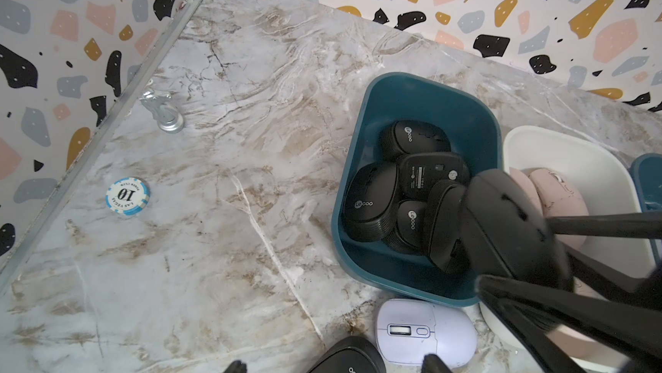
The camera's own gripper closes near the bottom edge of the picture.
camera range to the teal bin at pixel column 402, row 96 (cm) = 32.7
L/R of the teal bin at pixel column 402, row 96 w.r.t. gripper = right
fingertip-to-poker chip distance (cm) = 29.9
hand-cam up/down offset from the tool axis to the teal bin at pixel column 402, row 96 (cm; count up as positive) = +7.6
